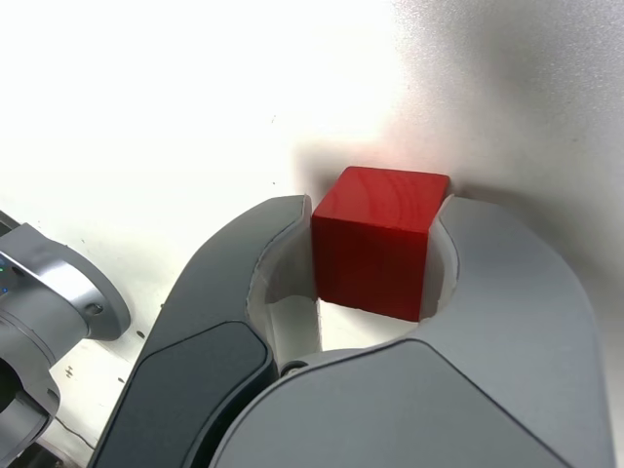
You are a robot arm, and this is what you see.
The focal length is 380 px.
Q1. Find the depth of the red cube at (x=379, y=240). Tell me briefly.
A1. Close to 4.5 inches.

Q2. What margin of depth does the spot at (x=406, y=181) have over the spot at (x=202, y=318)? Tell me briefly.
A2. Approximately 2.4 inches.

Q3. Let me know the depth of the spot at (x=364, y=42). Answer in a sentence.
A3. The camera is 5.1 inches from the spot at (x=364, y=42).

Q4. How far away does the spot at (x=339, y=269) sit from the point where this was shot? Answer in a sentence.
A4. The spot at (x=339, y=269) sits about 4.9 inches away.

Q5. How far does the camera sit from the spot at (x=330, y=382)? Tell me briefly.
A5. 2.3 inches or so.

Q6. what depth is the spot at (x=513, y=277) at
Tell me briefly.
A6. About 2.9 inches.

Q7. For this image, determine the depth of the spot at (x=335, y=247). Answer in a sentence.
A7. It's 4.7 inches away.

